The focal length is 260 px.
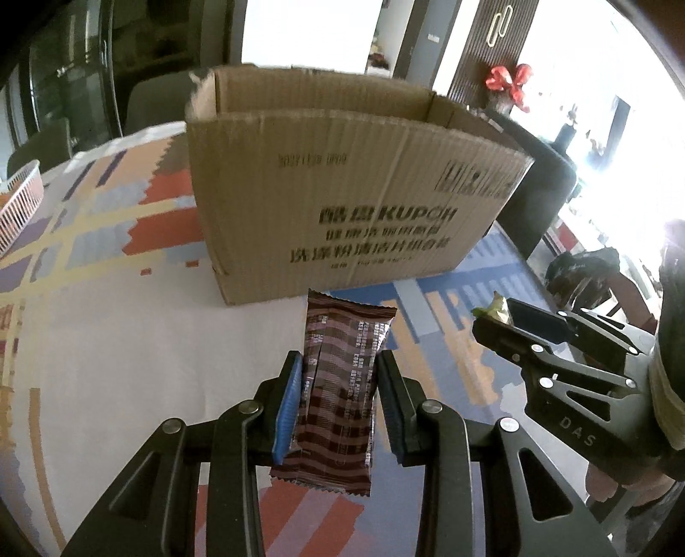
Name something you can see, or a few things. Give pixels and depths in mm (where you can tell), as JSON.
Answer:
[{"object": "patterned cloth", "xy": [107, 325]}, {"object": "pink-white basket", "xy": [19, 201]}, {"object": "open cardboard box", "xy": [342, 188], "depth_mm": 131}, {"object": "long brown striped snack packet", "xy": [340, 385], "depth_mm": 108}]

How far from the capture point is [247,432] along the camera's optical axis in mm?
67

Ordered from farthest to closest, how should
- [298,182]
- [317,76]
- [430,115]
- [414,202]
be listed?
[430,115]
[317,76]
[414,202]
[298,182]

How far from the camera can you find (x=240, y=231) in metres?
0.134

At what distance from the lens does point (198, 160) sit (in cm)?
9.2

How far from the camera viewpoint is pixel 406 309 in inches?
8.93

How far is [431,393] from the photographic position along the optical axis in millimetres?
186

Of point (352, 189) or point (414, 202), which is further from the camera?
point (414, 202)

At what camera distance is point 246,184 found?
0.111m

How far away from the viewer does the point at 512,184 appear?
0.520 ft

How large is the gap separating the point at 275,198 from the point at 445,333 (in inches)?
7.06

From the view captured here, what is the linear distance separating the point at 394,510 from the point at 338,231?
0.632ft

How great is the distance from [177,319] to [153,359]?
39 millimetres

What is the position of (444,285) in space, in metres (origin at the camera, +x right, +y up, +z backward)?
(0.106, 0.005, -0.251)

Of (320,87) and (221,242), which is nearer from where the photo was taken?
(221,242)

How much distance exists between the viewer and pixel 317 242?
162 millimetres

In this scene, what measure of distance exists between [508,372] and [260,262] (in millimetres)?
238

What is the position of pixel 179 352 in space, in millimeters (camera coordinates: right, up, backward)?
(-121, -46, -168)
